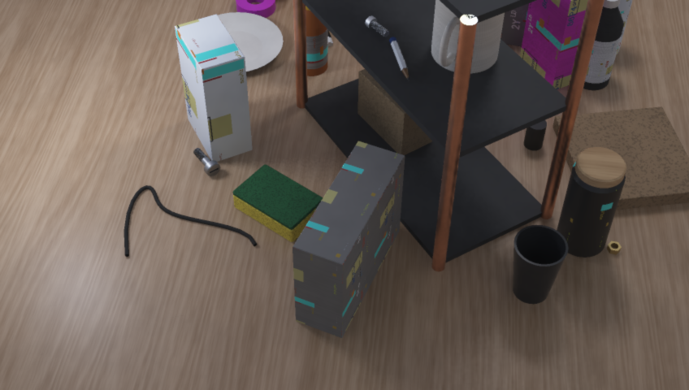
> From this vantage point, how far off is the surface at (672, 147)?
approximately 4.9 feet
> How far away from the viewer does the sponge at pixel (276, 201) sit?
approximately 4.6 feet
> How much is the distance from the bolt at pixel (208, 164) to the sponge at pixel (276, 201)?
approximately 0.4 feet
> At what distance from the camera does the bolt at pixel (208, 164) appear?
approximately 4.8 feet
